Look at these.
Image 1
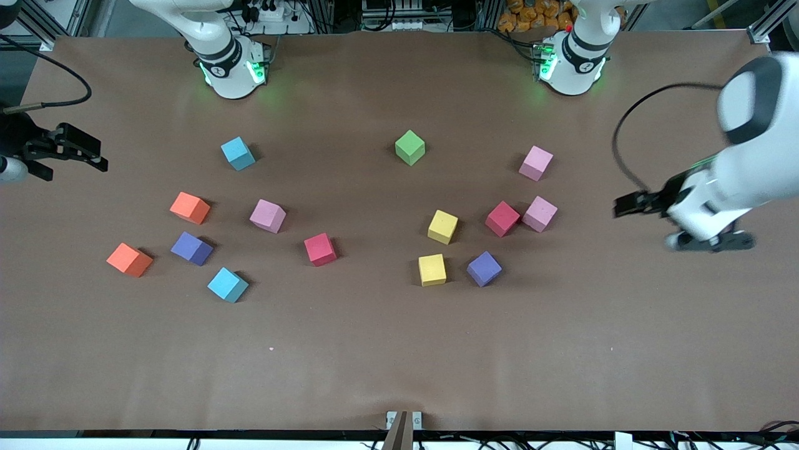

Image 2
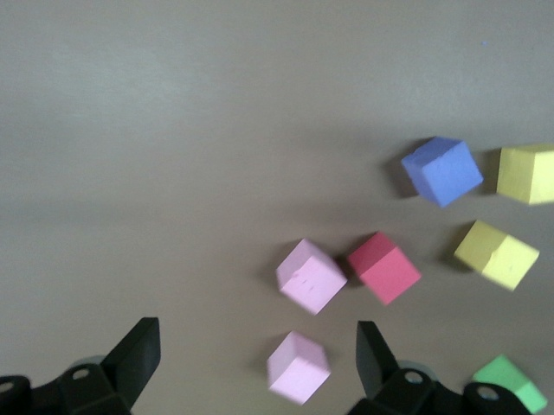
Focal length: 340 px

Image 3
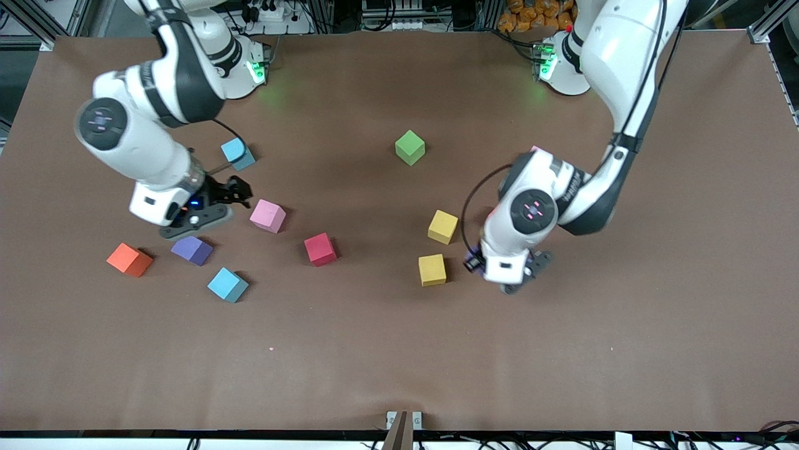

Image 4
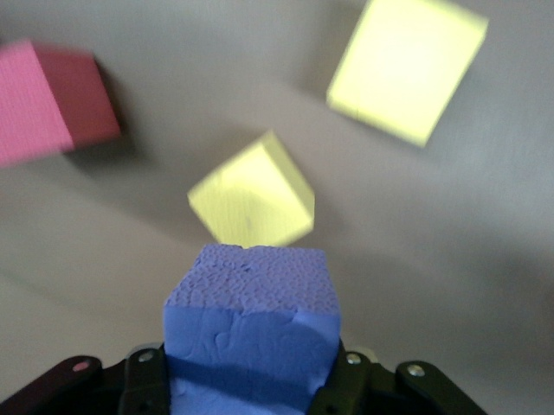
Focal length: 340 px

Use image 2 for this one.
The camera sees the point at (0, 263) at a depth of forty-five centimetres.
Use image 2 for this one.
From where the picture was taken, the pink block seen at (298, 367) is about forty-seven centimetres away.
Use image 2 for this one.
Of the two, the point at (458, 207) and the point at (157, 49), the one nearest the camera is the point at (157, 49).
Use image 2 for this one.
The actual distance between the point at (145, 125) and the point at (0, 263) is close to twenty-eight centimetres.
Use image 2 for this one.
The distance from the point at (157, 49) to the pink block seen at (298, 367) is forty-five centimetres.
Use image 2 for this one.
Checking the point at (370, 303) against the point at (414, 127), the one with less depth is the point at (414, 127).
